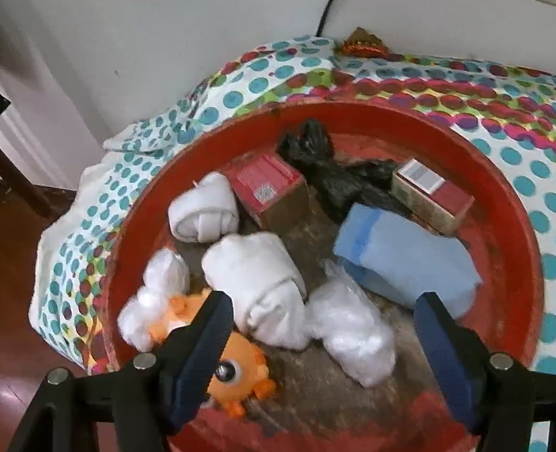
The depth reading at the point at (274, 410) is 192 mm.
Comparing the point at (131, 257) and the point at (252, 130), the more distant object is the point at (252, 130).
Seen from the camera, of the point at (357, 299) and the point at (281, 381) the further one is the point at (281, 381).
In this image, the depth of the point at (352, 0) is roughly 347 mm.
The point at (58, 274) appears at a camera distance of 456 mm.
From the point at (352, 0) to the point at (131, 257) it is 400 mm.
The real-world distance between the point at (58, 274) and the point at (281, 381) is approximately 453 mm.
